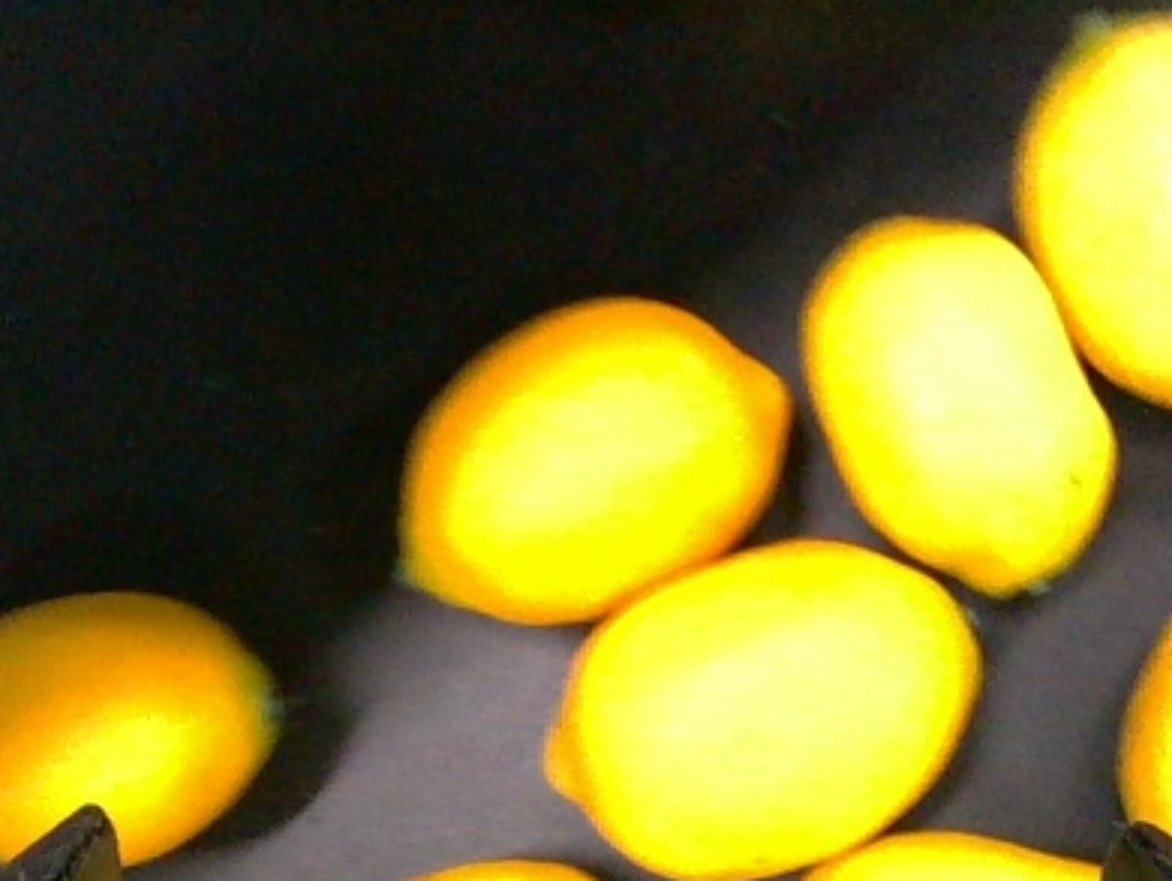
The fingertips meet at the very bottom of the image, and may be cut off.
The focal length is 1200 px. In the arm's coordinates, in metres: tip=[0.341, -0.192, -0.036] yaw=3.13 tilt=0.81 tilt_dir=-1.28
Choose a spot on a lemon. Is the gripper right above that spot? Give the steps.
Lemon: at (602, 449)
Where the gripper would land: (760, 878)
Gap right in the image ≈ -0.026 m
Gap up in the image ≈ 0.081 m
Image right, in the arm's axes = (cos(yaw), sin(yaw)) = (cos(3.13), sin(3.13)) = (-1.000, 0.012)
Image up, in the arm's axes = (-sin(yaw), cos(yaw)) = (-0.012, -1.000)
Move = gap right * image right + gap up * image up = -0.026 * (-1.000, 0.012) + 0.081 * (-0.012, -1.000) = (0.025, -0.081) m
Goal = tip + move = (0.341, -0.192) + (0.025, -0.081) = (0.366, -0.273) m
Length of the move = sqrt(0.025^2 + (-0.081)^2) = 0.085 m
Lined up (within 0.02 m)? 0.085 >= 0.02, so no
